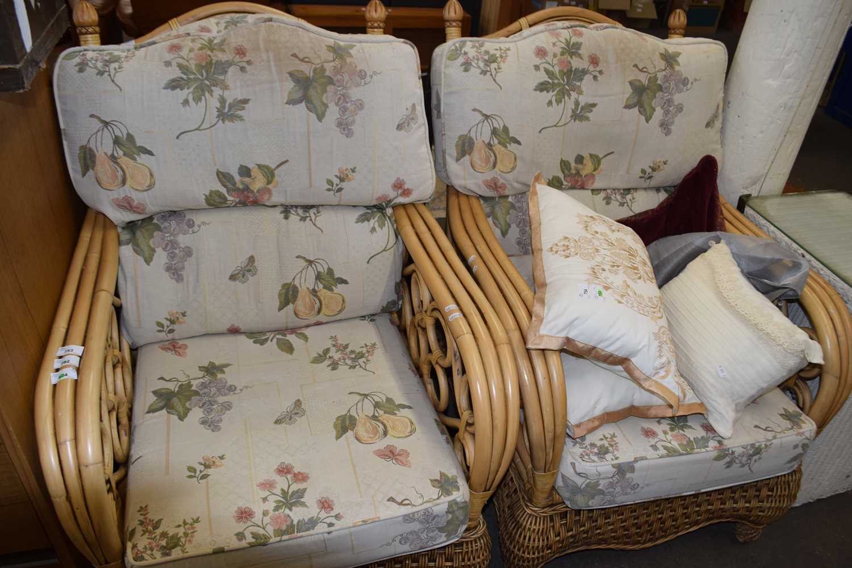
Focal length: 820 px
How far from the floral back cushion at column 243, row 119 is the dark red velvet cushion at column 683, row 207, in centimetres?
Approximately 94.4 cm.

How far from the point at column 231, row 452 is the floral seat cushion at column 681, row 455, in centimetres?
Approximately 81.3 cm.

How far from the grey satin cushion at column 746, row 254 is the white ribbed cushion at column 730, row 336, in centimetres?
Approximately 19.3 cm.

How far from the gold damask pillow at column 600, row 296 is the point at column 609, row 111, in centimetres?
Approximately 53.6 cm.

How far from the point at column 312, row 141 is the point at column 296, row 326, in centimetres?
Approximately 39.1 cm.

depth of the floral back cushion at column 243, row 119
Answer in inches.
I'd say 61.6 in.

